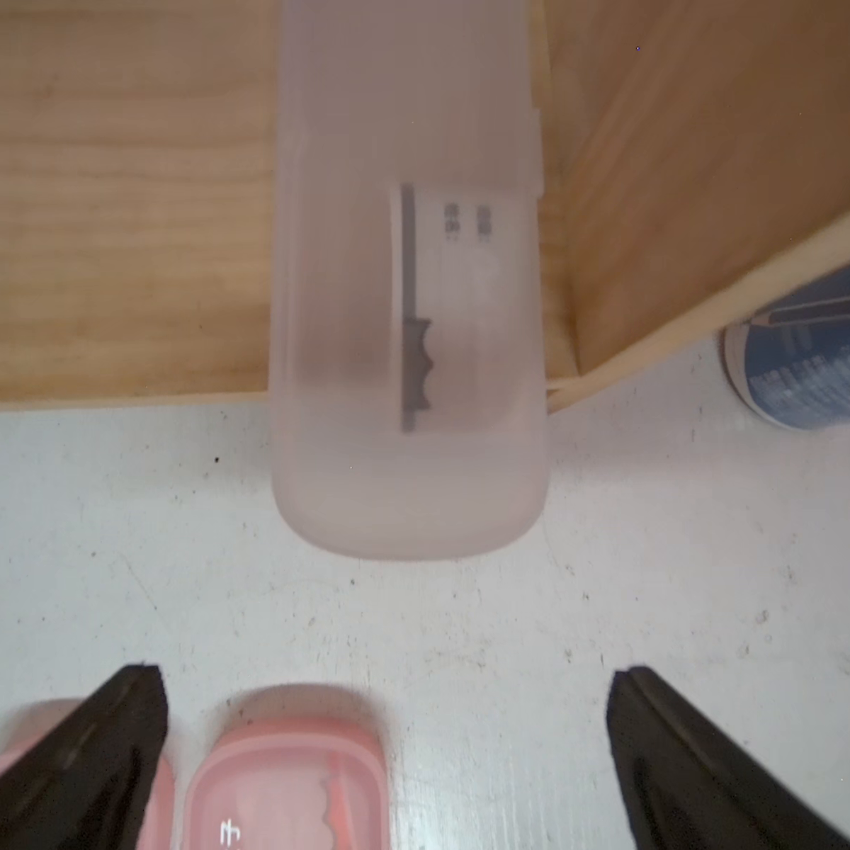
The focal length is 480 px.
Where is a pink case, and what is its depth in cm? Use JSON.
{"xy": [287, 786], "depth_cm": 17.7}
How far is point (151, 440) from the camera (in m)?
0.207
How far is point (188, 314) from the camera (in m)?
0.145
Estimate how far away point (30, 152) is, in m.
0.150
